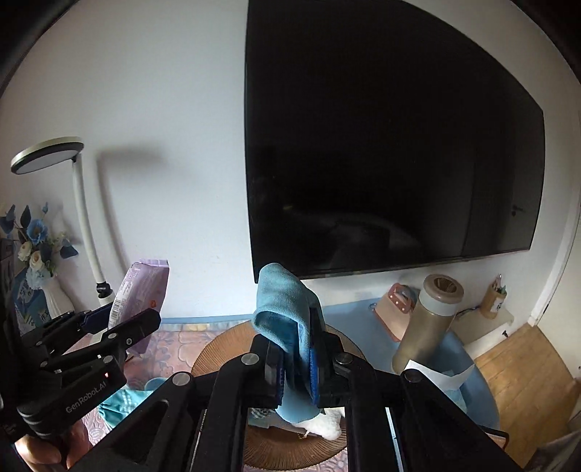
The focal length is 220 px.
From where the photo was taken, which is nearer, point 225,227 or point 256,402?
point 256,402

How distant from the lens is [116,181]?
0.322 meters

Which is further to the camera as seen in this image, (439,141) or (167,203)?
(167,203)

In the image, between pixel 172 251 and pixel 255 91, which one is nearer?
pixel 255 91

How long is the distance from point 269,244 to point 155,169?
262 millimetres

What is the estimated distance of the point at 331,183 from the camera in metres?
0.297

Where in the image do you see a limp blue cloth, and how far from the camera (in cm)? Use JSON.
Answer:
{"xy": [281, 309], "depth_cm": 9.6}

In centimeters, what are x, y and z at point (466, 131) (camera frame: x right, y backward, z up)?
(32.4, -27.4, 23.7)

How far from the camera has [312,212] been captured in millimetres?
313

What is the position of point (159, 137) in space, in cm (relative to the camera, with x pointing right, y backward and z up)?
(-23.8, -30.7, 21.5)

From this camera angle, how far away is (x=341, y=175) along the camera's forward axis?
29.3cm

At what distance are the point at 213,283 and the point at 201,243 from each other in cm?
9.7

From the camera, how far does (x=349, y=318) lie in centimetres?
49.7

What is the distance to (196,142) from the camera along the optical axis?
1.071ft

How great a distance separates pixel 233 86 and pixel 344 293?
500mm

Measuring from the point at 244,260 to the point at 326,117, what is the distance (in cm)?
30.9

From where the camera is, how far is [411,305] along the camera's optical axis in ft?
1.307

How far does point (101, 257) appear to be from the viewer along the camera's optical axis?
0.384 meters
